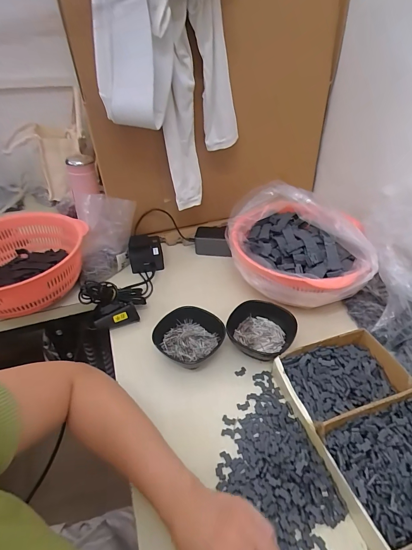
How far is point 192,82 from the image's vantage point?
572mm

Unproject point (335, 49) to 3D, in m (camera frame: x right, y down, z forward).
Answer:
(0.277, -0.480, 0.670)

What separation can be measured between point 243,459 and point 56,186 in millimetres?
760

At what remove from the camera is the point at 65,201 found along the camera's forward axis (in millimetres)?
819

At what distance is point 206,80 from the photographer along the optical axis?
563 mm

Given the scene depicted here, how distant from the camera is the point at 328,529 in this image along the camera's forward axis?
34.5 centimetres

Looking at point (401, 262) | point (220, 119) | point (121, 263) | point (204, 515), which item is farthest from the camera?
point (121, 263)

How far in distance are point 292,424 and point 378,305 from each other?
0.279 metres

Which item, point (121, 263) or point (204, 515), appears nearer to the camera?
point (204, 515)

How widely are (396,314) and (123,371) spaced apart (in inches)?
18.22

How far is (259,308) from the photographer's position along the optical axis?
55.9 cm

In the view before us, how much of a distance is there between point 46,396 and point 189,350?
0.214m

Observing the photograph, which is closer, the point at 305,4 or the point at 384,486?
the point at 384,486

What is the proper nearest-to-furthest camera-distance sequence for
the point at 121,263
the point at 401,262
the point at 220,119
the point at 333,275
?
the point at 401,262, the point at 333,275, the point at 220,119, the point at 121,263

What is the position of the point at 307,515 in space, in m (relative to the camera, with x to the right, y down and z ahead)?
(0.112, 0.267, 0.349)

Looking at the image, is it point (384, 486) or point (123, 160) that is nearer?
point (384, 486)

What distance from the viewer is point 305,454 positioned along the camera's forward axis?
39.0 centimetres

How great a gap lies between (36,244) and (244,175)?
0.732 metres

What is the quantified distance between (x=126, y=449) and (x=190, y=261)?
45.4 cm

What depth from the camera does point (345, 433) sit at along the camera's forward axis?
0.378 metres

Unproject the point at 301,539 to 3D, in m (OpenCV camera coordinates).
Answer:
(0.102, 0.283, 0.336)

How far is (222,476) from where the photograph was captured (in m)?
0.387

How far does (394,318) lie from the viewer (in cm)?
52.0
